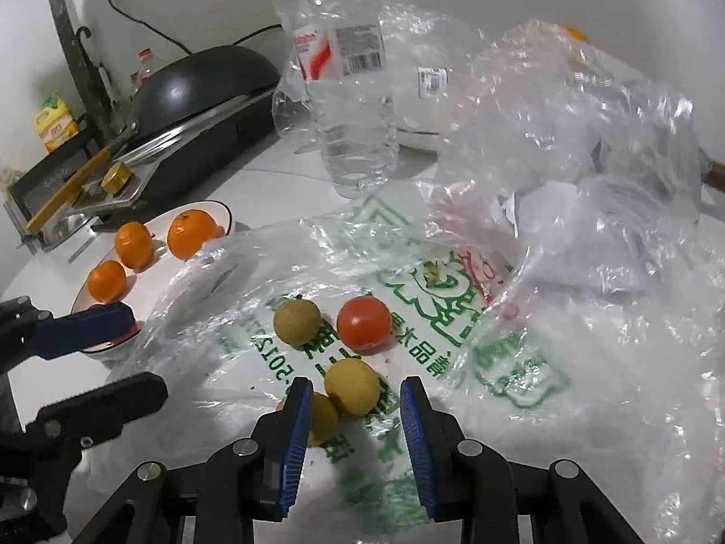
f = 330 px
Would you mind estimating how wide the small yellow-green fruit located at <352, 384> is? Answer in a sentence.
It measures about 2.6 cm.
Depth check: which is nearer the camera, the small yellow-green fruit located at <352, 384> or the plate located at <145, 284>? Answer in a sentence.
The closer one is the small yellow-green fruit.
